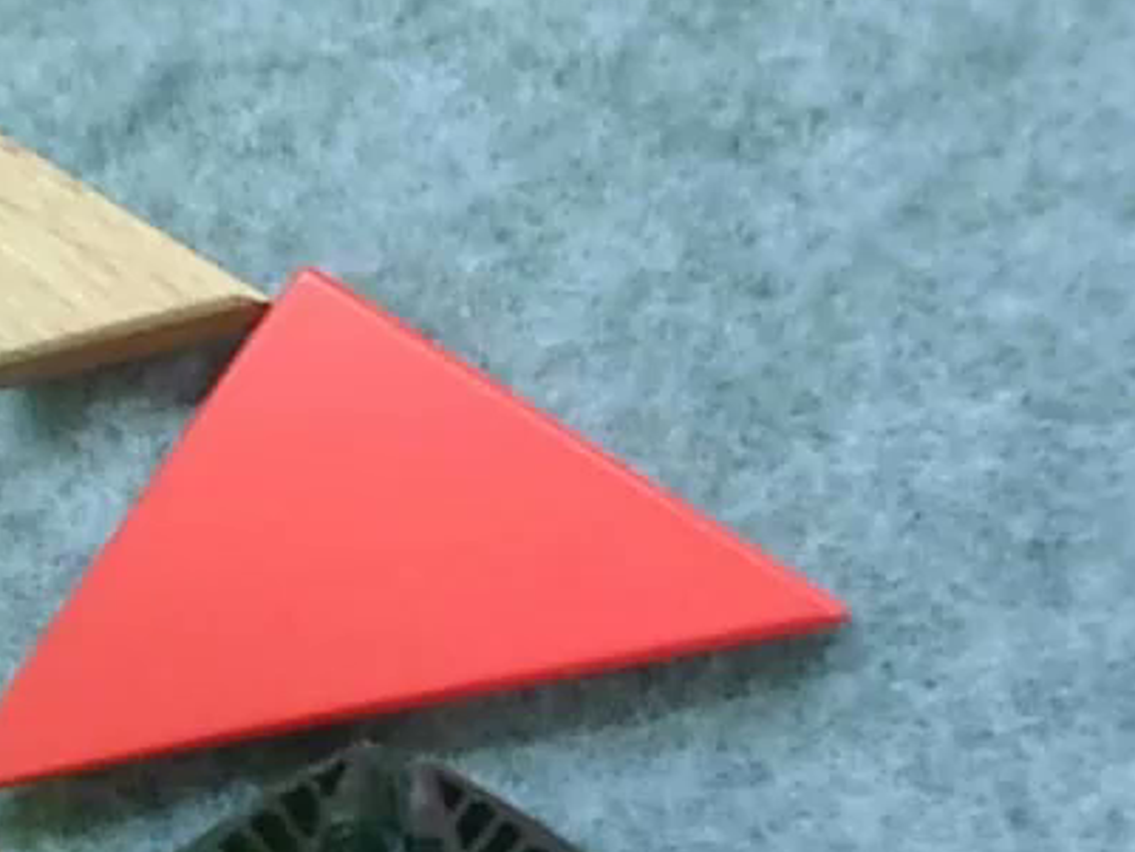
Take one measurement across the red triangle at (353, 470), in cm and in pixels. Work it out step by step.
Physical size ~ 4.7 cm
Opposite edges: (315, 273), (399, 707)
Apparent size = sqrt((399 - 315)**2 + (707 - 273)**2) = 442 px
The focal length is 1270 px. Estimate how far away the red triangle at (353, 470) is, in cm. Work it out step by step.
Distance = focal length * physical size / apparent size = 1270 * 4.7 / 442 = 13.5 cm
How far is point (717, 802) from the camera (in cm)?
13.2
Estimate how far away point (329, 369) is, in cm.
13.5
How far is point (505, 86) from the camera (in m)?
0.147
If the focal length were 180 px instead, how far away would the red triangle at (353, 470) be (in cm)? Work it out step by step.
Distance = focal length * physical size / apparent size = 180 * 4.7 / 442 = 1.9 cm
